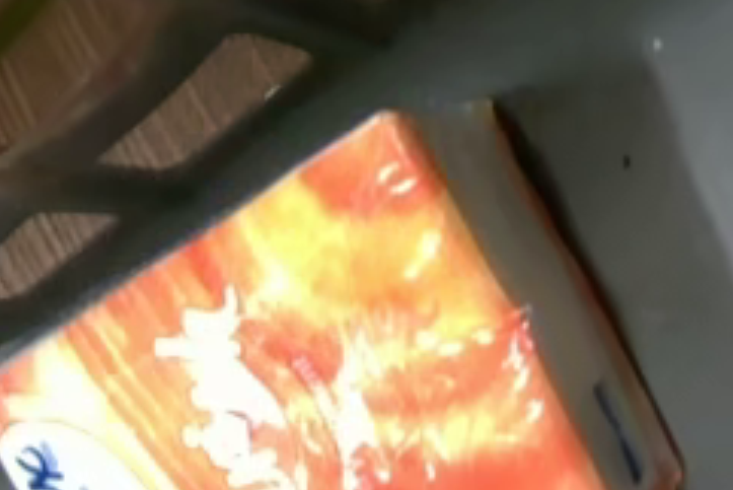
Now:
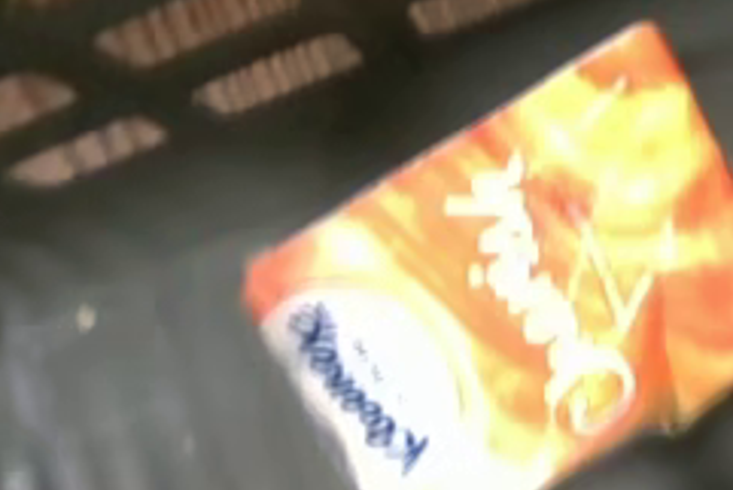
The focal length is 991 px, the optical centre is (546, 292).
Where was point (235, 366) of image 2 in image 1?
out of view
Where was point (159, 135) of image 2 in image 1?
out of view
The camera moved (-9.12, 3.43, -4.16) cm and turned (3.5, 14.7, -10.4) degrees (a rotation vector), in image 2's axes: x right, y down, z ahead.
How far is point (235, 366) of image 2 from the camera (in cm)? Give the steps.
Match in image 1: out of view, so can't triangulate
Estimated depth ≈ 18.8 cm
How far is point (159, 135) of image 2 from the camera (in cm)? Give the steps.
Match in image 1: out of view, so can't triangulate
Estimated depth ≈ 16.4 cm
